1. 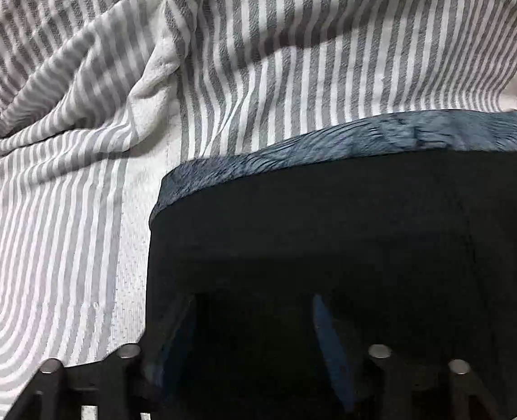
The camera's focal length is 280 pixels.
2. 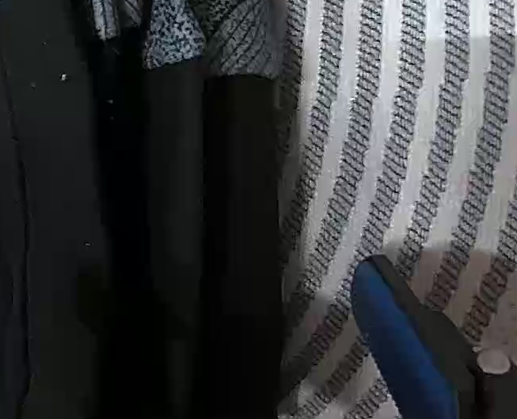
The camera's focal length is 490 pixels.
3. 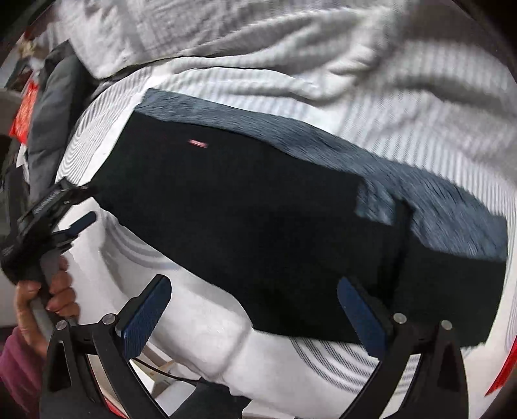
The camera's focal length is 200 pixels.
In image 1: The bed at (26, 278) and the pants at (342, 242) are 26 centimetres apart.
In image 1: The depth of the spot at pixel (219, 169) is 15 centimetres.
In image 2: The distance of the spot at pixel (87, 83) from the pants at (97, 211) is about 3 centimetres.
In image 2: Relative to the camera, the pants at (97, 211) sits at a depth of 11 centimetres.
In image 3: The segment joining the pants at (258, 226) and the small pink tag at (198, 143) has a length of 11 centimetres.
